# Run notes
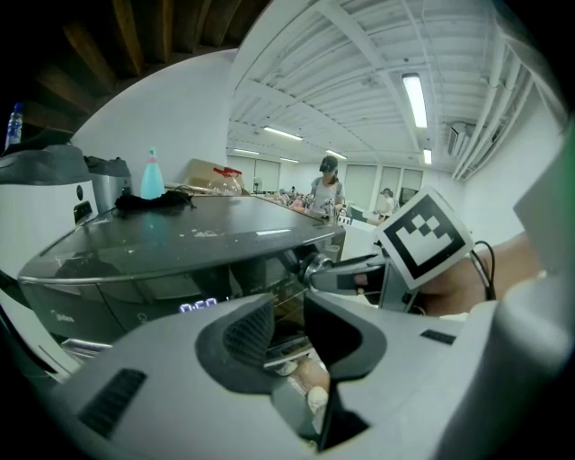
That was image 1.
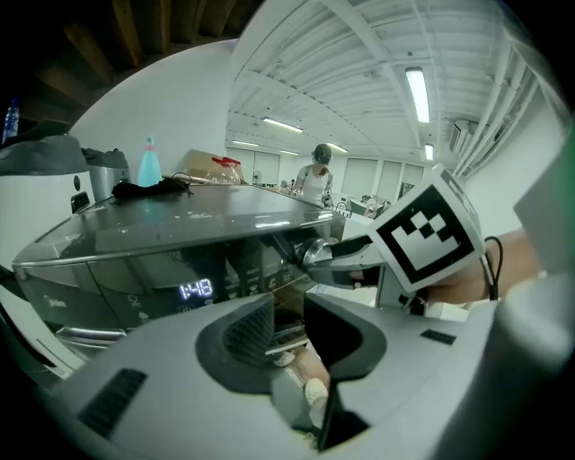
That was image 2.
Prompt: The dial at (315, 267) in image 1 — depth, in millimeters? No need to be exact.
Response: 205 mm.

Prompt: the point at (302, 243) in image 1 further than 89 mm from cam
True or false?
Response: True.

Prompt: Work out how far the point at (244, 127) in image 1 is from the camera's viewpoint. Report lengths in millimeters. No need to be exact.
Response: 3442 mm.

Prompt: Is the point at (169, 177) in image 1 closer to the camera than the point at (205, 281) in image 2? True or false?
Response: False.

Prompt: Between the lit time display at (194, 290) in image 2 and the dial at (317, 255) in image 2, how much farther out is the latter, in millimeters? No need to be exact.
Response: 86 mm.

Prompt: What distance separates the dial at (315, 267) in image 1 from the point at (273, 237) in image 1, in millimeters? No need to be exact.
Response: 81 mm.

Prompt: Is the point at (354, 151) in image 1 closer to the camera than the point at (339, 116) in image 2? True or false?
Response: False.

